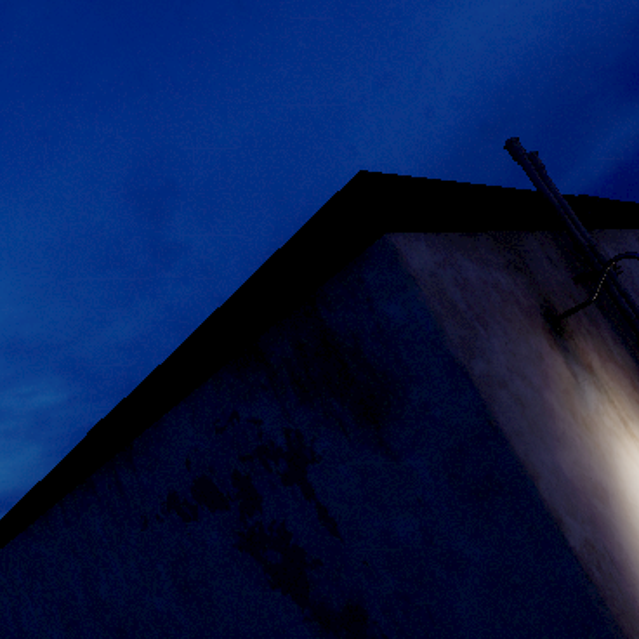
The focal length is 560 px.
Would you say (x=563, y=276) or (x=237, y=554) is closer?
(x=237, y=554)

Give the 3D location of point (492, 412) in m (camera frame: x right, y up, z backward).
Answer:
(0.67, -0.38, -2.32)

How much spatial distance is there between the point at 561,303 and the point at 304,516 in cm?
195

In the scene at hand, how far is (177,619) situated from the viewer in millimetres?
3896

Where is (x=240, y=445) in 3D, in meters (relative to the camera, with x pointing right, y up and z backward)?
(-0.48, -0.76, -3.25)

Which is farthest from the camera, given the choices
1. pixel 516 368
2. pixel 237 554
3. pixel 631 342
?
pixel 631 342

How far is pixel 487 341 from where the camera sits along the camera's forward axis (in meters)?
2.62

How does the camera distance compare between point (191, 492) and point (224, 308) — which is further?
point (191, 492)

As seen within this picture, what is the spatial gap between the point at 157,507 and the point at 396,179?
9.27ft

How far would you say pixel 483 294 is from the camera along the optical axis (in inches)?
113

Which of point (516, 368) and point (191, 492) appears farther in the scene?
point (191, 492)

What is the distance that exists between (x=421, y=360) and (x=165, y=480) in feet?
7.32

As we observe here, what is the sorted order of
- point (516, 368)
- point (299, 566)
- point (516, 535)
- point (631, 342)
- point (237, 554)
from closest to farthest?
point (516, 535) < point (516, 368) < point (299, 566) < point (237, 554) < point (631, 342)

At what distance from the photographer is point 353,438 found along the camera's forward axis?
273cm

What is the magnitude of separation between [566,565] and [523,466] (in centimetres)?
38

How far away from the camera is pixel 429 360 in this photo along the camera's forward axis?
2.45 meters

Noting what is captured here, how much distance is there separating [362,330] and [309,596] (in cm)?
156

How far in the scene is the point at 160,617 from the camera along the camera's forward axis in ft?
13.3

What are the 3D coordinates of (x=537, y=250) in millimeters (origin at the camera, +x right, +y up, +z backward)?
(1310, 403, -3727)

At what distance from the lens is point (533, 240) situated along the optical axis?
3790 millimetres

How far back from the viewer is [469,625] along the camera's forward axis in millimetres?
2456

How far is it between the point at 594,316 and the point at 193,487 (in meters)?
2.78

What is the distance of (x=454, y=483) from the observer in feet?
7.99
